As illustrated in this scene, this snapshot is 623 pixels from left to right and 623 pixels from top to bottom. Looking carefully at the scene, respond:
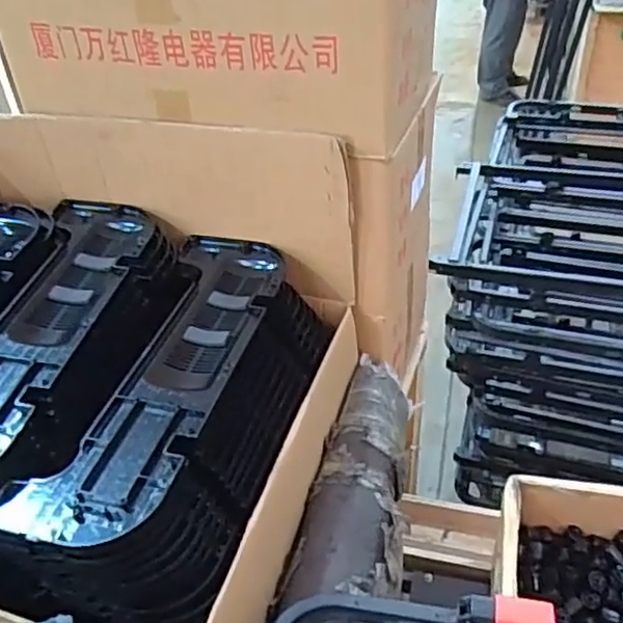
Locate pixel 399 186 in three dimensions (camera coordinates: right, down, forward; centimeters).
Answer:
(12.0, -17.0, 90.2)

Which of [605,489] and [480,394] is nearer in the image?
[605,489]

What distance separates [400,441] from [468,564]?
216 millimetres

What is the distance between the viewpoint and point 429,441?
1968mm

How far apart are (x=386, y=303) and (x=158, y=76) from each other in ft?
1.44

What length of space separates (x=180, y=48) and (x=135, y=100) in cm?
10.7

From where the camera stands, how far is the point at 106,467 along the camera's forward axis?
0.67 m

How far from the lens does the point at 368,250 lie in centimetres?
91.0

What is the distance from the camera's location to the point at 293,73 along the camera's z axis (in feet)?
2.58

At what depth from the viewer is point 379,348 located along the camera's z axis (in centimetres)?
102.4

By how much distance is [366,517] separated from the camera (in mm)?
792

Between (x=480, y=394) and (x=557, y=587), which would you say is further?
(x=480, y=394)

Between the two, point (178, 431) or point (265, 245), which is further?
point (265, 245)

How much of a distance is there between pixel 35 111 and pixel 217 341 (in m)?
0.42

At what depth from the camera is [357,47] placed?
74.4 centimetres

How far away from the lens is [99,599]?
2.247ft

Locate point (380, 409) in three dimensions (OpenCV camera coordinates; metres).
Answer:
(0.097, 0.137, 0.931)

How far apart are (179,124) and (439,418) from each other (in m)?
1.39

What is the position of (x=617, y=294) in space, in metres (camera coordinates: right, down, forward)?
(0.614, -0.034, 1.325)

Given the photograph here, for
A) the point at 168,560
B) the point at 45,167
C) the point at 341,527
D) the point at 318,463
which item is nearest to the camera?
the point at 168,560

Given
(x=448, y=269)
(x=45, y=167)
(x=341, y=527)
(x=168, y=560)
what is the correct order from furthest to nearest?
(x=448, y=269), (x=45, y=167), (x=341, y=527), (x=168, y=560)

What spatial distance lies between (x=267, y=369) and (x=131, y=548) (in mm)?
273

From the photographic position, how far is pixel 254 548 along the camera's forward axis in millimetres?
691
